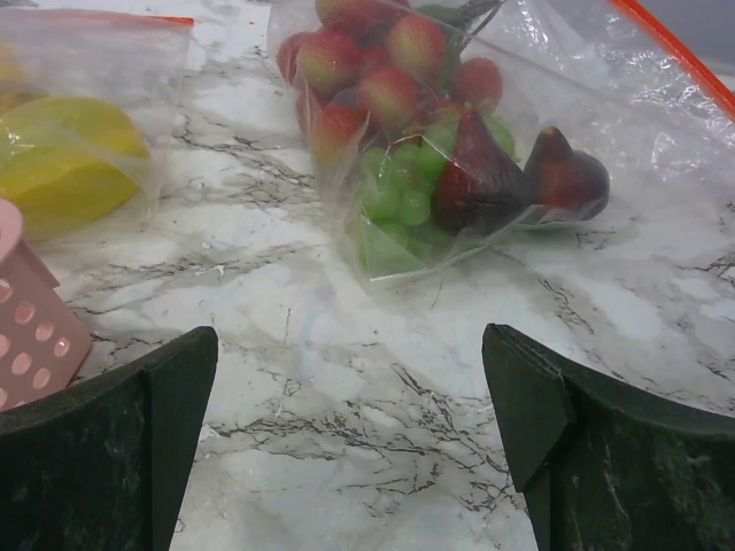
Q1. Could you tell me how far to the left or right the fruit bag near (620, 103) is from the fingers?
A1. 16.6 cm right

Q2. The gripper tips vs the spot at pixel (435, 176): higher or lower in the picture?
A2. lower

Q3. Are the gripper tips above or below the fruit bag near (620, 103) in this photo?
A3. below

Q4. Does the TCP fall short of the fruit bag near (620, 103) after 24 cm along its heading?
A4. no

